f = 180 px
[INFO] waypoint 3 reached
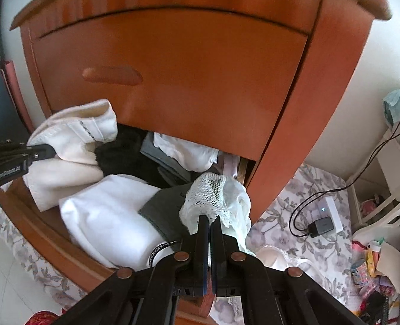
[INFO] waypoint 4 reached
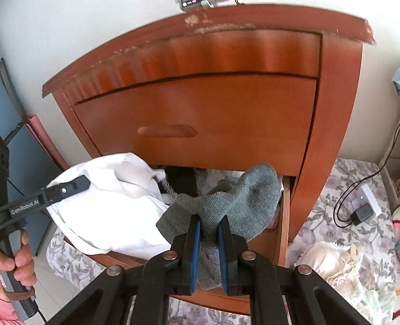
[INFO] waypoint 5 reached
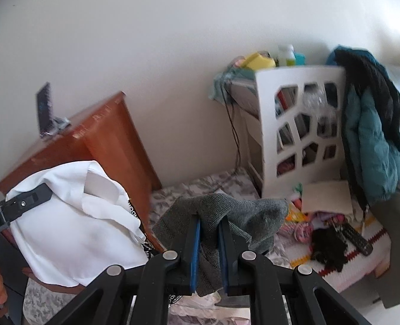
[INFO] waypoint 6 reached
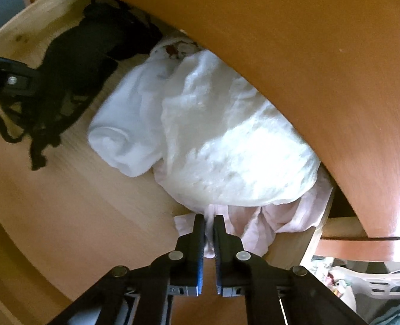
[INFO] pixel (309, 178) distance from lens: 3.8 inches
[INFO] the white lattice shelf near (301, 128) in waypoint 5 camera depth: 20.7 inches
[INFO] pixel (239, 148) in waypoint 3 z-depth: 8.0 inches
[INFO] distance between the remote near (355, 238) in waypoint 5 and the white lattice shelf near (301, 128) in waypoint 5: 16.5 inches
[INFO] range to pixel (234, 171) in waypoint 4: 11.3 inches
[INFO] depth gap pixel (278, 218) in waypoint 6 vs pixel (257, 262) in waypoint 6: 2.2 inches
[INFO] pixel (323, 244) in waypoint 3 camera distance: 15.8 inches
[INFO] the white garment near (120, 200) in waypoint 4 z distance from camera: 7.9 inches
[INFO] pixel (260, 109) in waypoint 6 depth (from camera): 3.2 inches
